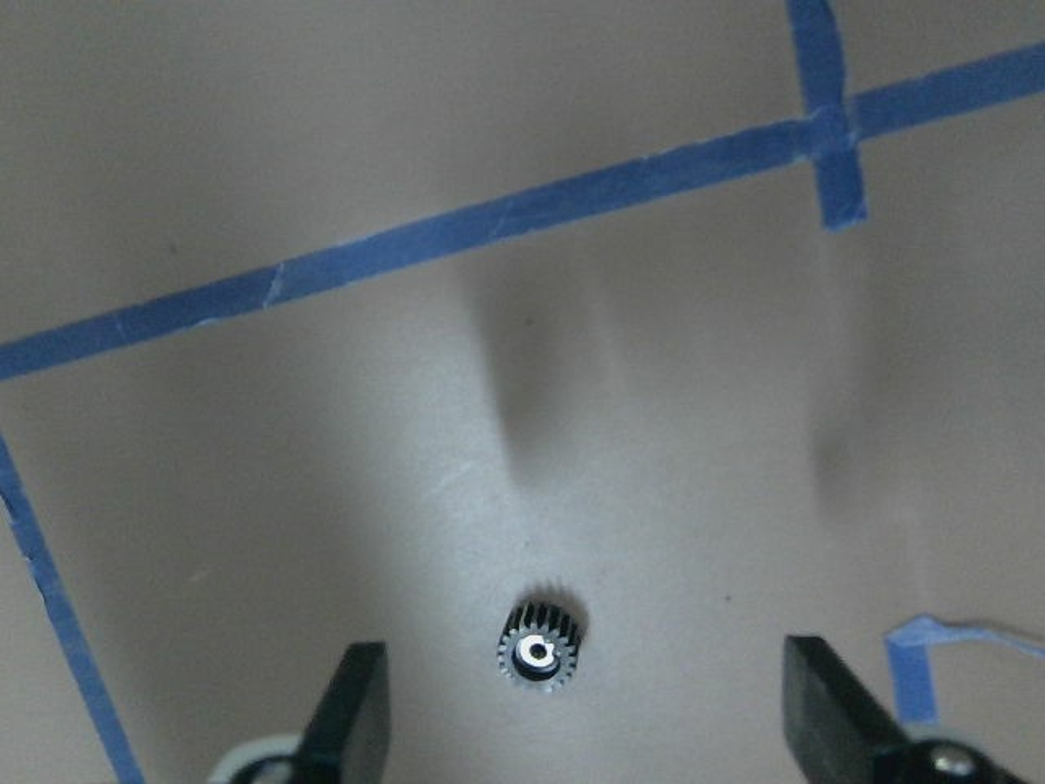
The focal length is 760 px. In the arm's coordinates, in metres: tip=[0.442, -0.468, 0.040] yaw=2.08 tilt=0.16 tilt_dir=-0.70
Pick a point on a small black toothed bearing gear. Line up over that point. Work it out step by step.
Small black toothed bearing gear: at (539, 645)
Going straight down, the gripper lands at: (595, 578)
Error right in the image: about -0.016 m
Error up in the image: about -0.018 m
Image right, in the arm's axes = (cos(yaw), sin(yaw)) = (cos(2.08), sin(2.08)) = (-0.487, 0.873)
Image up, in the arm's axes = (-sin(yaw), cos(yaw)) = (-0.873, -0.487)
Move = error right * image right + error up * image up = -0.016 * (-0.487, 0.873) + (-0.018) * (-0.873, -0.487) = (0.024, -0.005) m
Goal = tip + move = (0.442, -0.468) + (0.024, -0.005) = (0.466, -0.473) m
Distance to move = sqrt(0.024^2 + (-0.005)^2) = 0.025 m
Lined up before the move (within 0.02 m)? 0.025 >= 0.02, so no
